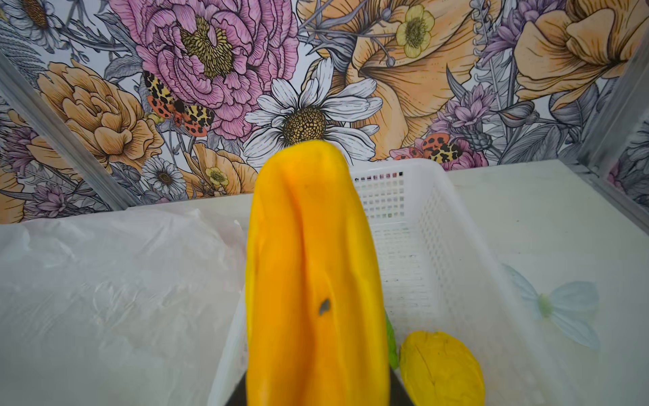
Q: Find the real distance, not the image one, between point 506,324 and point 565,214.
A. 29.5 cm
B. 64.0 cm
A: A
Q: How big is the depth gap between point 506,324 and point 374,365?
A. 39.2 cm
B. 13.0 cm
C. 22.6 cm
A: B
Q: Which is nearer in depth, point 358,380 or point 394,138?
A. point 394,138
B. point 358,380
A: B
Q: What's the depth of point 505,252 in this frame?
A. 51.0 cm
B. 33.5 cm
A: B
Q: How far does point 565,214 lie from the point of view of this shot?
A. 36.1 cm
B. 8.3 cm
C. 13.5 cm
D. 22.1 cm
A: A
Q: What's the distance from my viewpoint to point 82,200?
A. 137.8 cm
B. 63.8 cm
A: B
